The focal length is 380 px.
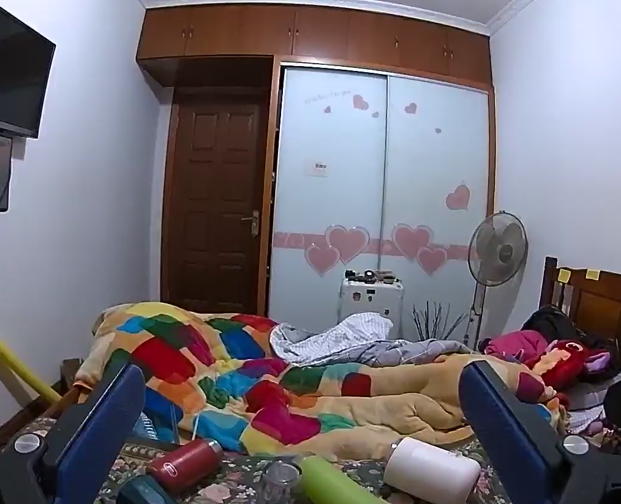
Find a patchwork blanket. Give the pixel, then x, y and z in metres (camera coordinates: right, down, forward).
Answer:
(253, 377), at (-0.164, 0.360, 1.034)

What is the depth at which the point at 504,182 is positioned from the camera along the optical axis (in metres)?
2.263

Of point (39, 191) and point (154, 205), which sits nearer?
point (39, 191)

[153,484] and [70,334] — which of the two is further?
[70,334]

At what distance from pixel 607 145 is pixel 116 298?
298.6 centimetres

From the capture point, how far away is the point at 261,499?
413mm

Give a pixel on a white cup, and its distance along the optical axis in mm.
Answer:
(430, 471), 445 mm

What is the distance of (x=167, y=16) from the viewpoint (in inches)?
86.44

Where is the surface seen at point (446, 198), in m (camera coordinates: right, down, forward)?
(0.917, -0.363, 2.416)

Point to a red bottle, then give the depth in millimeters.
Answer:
[187,463], 467 millimeters

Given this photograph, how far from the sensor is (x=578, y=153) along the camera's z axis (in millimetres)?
1464

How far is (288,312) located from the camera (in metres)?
2.454

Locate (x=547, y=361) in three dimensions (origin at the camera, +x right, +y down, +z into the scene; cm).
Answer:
(83.4, 37.8, 108.9)

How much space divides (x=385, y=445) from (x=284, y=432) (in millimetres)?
230

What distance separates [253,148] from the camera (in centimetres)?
293.7

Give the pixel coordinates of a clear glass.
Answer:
(279,493)

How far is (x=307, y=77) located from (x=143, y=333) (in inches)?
78.56

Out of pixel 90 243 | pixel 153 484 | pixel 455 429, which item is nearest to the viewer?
pixel 153 484

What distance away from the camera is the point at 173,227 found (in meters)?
2.979

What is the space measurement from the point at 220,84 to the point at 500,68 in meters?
2.186

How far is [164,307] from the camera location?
47.41 inches

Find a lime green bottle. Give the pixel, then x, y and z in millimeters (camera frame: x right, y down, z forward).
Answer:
(346,498), at (48, 320, 413)
